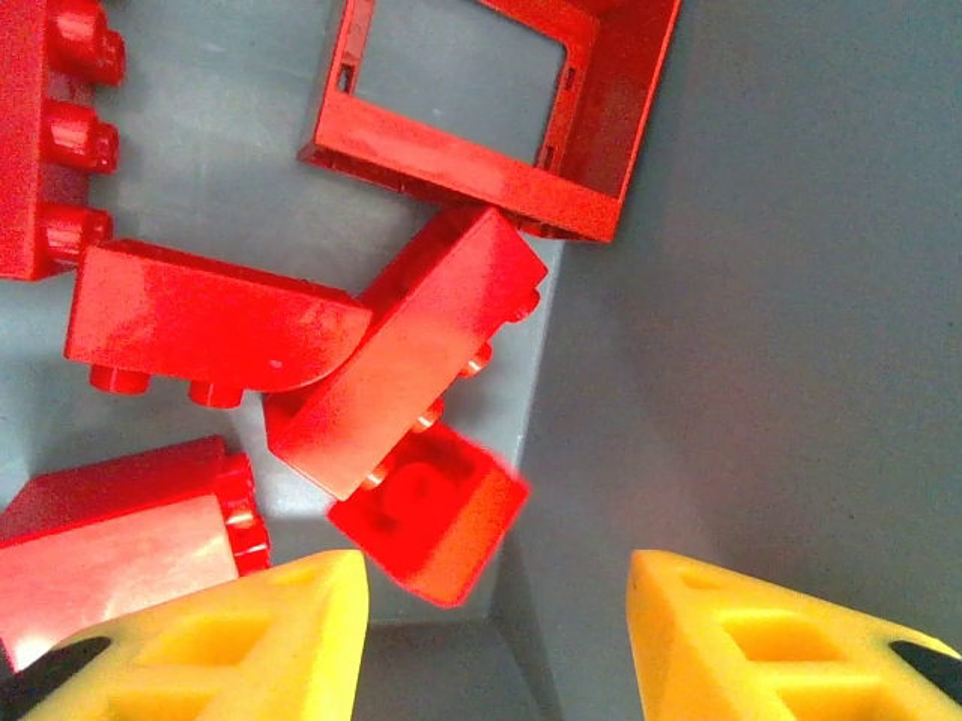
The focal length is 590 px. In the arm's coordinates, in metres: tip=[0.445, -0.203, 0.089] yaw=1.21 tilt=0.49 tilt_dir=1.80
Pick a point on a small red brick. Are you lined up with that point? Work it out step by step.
Small red brick: at (427, 509)
Spot straight below the gripper: (437, 509)
Error right in the picture ≈ -0.002 m
Error up in the picture ≈ -0.001 m
Picture right, in the arm's axes = (cos(yaw), sin(yaw)) = (cos(1.21), sin(1.21)) = (0.353, 0.936)
Picture up, in the arm's axes = (-sin(yaw), cos(yaw)) = (-0.936, 0.353)
Move = error right * picture right + error up * picture up = -0.002 * (0.353, 0.936) + (-0.001) * (-0.936, 0.353) = (0.000, -0.002) m
Goal = tip + move = (0.445, -0.203) + (0.000, -0.002) = (0.445, -0.205) m
Length of the move = sqrt(0.000^2 + (-0.002)^2) = 0.002 m
Lined up (within 0.02 m)? 0.002 < 0.02, so yes
